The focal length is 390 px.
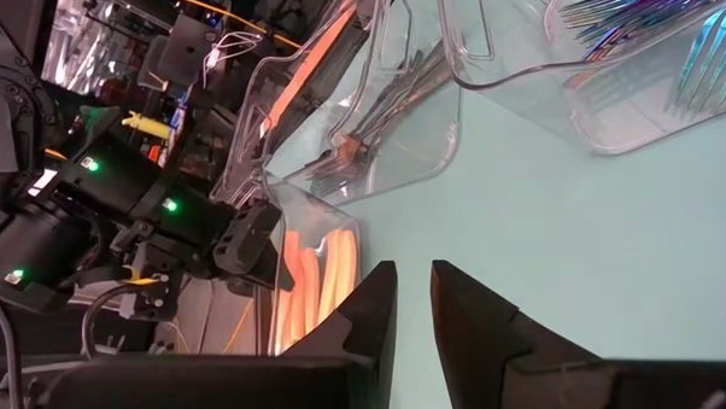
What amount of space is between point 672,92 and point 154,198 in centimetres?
34.2

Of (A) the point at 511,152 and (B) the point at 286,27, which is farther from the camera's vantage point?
(B) the point at 286,27

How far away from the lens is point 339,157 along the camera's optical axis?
428 mm

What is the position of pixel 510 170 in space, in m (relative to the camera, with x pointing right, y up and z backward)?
(0.102, 0.023, -0.267)

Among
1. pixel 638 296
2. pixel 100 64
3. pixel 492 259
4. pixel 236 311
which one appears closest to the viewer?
pixel 638 296

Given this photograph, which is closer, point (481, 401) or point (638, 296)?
point (481, 401)

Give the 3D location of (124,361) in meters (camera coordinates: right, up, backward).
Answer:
(-0.022, -0.014, -0.036)

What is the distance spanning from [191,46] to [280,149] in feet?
5.631

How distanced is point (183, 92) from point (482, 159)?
6.975 feet

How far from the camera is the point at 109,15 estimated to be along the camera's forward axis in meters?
3.058

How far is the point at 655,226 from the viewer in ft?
0.615

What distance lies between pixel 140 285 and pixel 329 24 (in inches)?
17.95

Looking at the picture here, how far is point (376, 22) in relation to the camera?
1.510 feet

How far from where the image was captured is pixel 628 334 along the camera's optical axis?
0.601 ft

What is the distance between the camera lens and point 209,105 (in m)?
1.888

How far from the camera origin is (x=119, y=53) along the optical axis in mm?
3124

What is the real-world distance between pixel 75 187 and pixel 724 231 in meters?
0.387

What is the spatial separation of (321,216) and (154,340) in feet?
13.208

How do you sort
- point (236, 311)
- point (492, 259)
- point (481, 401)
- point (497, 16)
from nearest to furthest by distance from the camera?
point (481, 401) < point (492, 259) < point (497, 16) < point (236, 311)

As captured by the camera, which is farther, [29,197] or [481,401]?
[29,197]

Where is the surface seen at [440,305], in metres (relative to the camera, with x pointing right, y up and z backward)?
(0.018, -0.024, -0.091)

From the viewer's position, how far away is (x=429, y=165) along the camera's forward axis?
332mm

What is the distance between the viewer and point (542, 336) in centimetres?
6.3
